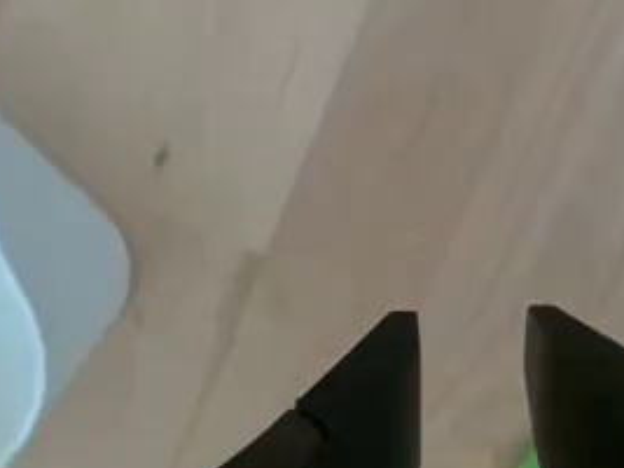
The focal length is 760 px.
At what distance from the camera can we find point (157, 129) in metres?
0.215

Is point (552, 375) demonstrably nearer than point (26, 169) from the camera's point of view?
Yes

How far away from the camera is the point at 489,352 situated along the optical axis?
0.717ft

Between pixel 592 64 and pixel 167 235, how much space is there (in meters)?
0.129

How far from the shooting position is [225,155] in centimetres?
21.5

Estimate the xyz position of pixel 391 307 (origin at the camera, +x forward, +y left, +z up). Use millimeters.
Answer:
(218, -23, -21)

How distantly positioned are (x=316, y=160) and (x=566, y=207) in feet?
0.238

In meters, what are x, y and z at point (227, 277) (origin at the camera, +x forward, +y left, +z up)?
(0.220, 0.023, -0.012)

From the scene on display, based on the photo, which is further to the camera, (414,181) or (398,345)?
(414,181)

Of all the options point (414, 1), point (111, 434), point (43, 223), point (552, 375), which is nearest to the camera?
point (552, 375)

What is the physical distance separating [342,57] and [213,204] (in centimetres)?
5.5

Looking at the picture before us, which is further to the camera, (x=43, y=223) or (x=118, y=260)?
(x=118, y=260)

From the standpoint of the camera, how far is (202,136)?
215mm

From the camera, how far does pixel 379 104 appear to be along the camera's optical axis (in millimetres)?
210

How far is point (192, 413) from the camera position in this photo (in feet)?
0.746

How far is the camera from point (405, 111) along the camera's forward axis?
0.209m

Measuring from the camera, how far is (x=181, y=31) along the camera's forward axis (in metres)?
0.210

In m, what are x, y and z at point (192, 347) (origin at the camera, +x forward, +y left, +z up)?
(0.224, 0.034, -0.032)

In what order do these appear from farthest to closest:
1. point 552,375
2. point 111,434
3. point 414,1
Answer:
point 111,434, point 414,1, point 552,375

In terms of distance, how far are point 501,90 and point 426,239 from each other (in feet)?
0.155

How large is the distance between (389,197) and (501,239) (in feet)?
0.113

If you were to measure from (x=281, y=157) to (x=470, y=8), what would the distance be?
0.067 m

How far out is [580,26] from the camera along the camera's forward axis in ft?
0.663
